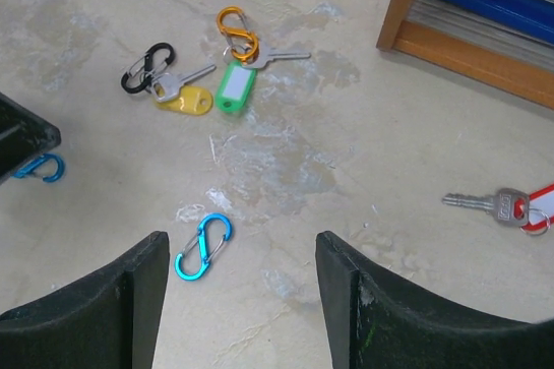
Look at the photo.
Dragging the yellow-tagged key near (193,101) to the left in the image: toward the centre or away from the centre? away from the centre
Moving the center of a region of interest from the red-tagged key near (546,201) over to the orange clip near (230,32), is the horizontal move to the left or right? left
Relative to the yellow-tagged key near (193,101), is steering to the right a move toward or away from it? away from
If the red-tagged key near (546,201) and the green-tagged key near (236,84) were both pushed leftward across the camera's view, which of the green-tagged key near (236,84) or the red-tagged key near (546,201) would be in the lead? the green-tagged key
